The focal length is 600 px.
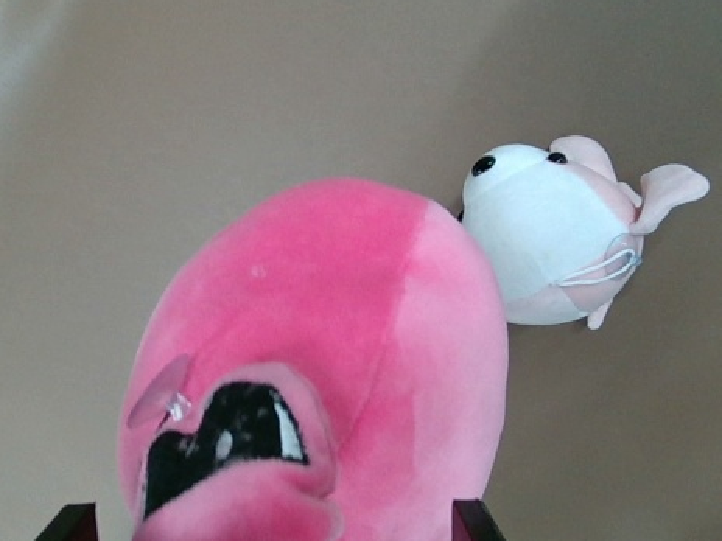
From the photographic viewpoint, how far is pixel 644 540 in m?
0.583

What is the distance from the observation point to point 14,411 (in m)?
0.744

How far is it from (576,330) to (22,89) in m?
0.558

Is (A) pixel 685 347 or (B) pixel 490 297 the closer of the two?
(B) pixel 490 297

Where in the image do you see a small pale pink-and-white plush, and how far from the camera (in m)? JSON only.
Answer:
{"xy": [554, 235], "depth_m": 0.338}

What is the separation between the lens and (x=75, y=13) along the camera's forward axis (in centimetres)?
52.0

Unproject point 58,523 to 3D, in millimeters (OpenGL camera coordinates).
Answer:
(-69, -57, -129)

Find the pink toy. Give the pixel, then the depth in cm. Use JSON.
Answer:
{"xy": [327, 370], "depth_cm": 15.6}

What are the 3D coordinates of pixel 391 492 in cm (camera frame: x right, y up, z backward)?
(0.8, -5.9, -16.0)

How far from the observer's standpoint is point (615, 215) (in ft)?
1.125

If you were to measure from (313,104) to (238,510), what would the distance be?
427 mm

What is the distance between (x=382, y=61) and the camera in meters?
0.478

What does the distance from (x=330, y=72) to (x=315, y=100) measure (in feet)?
0.085

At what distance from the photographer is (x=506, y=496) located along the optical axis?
1.976ft

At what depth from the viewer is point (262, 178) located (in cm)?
53.8

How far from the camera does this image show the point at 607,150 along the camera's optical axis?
1.526 ft

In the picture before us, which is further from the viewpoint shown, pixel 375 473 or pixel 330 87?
pixel 330 87

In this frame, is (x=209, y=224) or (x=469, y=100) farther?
(x=209, y=224)

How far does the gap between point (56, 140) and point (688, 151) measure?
54.9 centimetres
